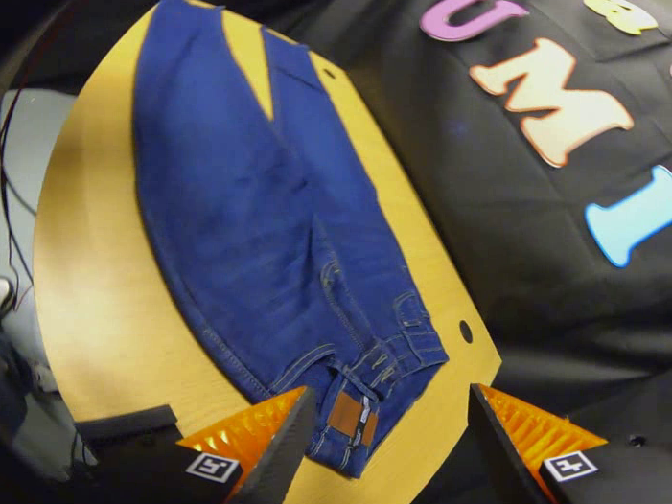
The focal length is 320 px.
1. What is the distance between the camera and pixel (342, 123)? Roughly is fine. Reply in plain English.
Somewhere near 68 cm.
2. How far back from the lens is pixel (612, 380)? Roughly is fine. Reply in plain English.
That's 51 cm.
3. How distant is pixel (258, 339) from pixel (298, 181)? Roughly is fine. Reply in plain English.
The distance is about 25 cm.
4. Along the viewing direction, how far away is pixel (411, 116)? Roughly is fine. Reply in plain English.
79 cm or so.
